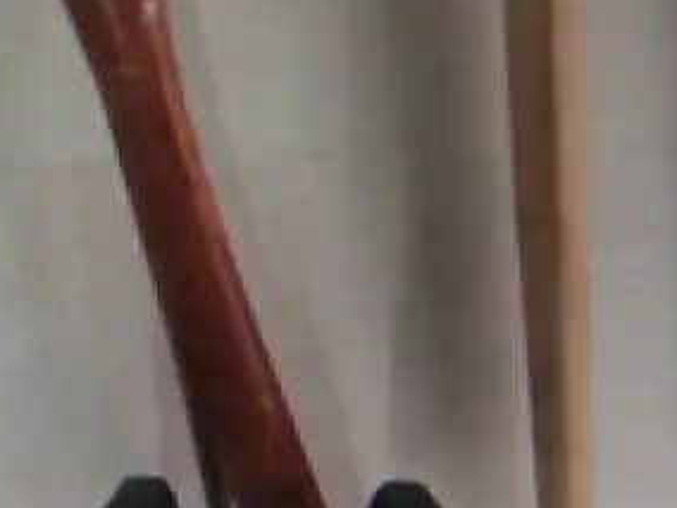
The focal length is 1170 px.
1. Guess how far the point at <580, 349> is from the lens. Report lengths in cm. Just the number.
13.7
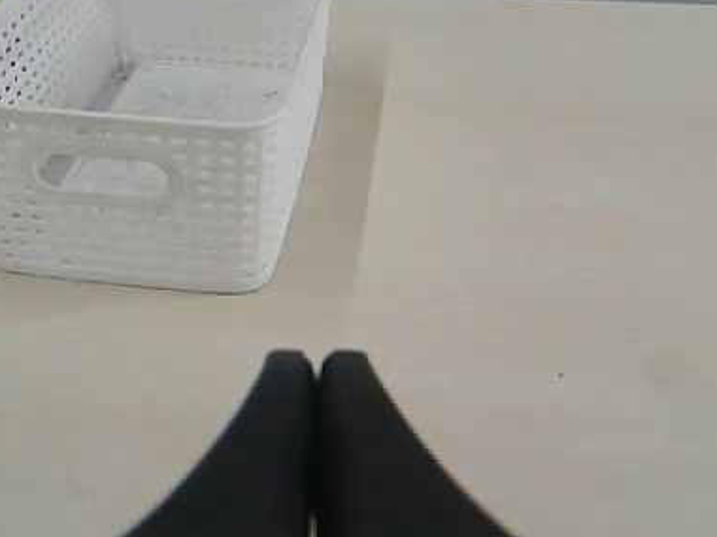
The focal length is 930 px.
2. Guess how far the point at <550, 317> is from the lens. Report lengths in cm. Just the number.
40.1
